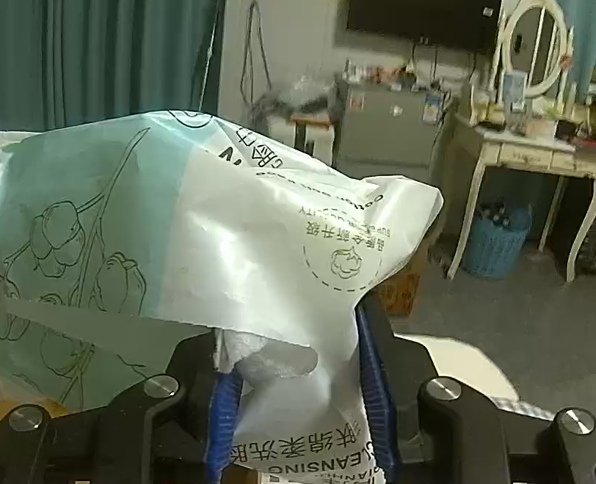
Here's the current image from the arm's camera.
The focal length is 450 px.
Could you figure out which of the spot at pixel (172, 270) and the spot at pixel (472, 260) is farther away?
It's the spot at pixel (472, 260).

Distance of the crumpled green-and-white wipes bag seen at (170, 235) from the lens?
Roughly 0.10 meters from the viewpoint.

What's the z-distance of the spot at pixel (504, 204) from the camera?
Looks like 2.06 meters.

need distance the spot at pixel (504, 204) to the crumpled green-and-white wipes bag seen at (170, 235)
~2.23 meters

